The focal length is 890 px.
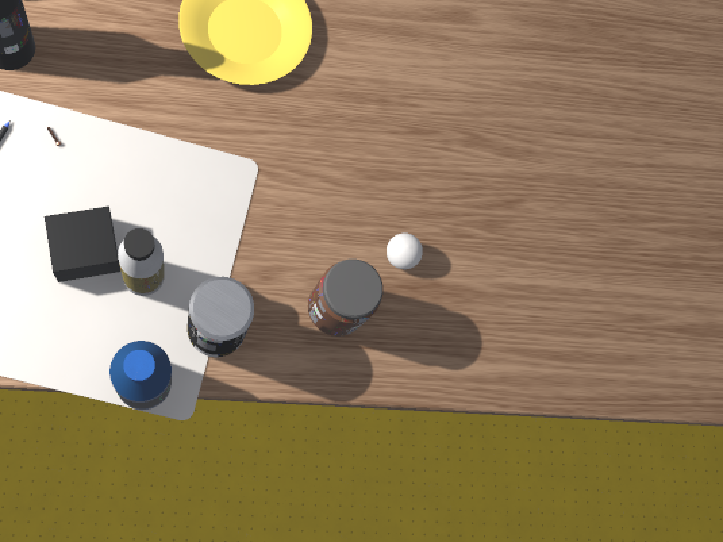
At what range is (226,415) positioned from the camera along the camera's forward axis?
1.788m

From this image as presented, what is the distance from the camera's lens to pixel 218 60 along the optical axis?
3.528ft

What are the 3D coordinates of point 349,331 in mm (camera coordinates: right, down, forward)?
(-14, 69, 1005)

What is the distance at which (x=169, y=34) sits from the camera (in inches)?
42.53

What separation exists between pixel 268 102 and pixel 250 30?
9.7 centimetres

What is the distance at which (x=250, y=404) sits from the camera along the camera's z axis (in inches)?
71.01

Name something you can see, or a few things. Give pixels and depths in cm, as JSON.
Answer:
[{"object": "bottle", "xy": [141, 262], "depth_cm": 88.4}, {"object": "plate", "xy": [245, 25], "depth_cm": 110.0}, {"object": "ball", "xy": [404, 250], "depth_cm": 103.0}]

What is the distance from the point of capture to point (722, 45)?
124.2 centimetres

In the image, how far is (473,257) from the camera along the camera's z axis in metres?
1.090

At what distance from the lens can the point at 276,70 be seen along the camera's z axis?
1.080m

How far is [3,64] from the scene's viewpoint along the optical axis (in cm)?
101.3

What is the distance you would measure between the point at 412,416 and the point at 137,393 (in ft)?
3.501

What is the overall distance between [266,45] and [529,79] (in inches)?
13.58

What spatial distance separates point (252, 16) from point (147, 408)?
50.1 centimetres

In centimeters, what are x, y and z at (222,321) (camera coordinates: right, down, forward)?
(-14.0, 5.0, 88.4)
